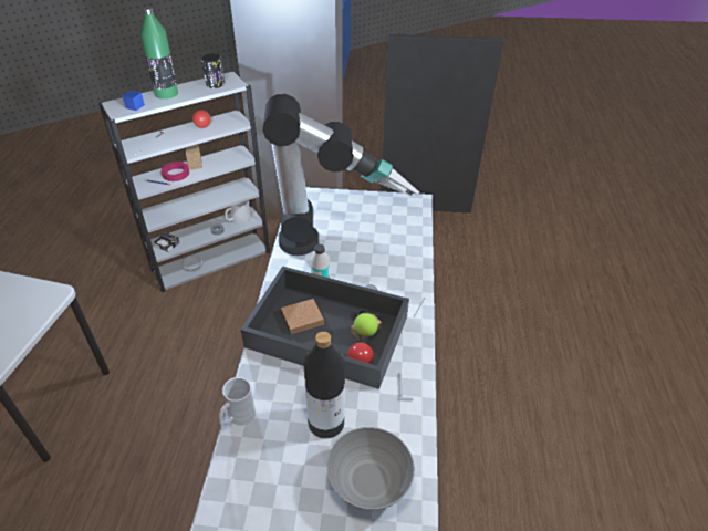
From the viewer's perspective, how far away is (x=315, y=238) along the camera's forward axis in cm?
179.6

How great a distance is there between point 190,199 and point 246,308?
0.537 metres

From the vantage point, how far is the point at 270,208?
2905 mm

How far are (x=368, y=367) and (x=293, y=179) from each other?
23.20 inches

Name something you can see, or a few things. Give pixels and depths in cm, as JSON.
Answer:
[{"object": "box", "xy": [302, 316], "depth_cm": 156.2}, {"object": "bowl", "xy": [371, 468], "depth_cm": 126.2}, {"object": "bottle", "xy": [320, 261], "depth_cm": 160.0}]

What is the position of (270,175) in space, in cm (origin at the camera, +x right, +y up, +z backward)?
(-41.1, 44.2, -276.6)

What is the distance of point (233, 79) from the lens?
2.220m

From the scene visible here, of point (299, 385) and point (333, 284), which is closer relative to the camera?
point (299, 385)

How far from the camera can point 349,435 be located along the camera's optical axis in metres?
1.259

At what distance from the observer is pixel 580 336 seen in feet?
7.844

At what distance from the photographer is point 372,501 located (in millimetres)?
1203

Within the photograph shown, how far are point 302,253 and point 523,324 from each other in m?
1.136

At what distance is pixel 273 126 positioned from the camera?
148.5 centimetres

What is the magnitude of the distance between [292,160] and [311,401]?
688 mm

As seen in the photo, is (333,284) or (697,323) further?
(697,323)

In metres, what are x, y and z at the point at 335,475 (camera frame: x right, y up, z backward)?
(-0.040, -0.451, -1.220)

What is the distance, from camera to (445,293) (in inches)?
100.93

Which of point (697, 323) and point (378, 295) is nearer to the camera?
point (378, 295)
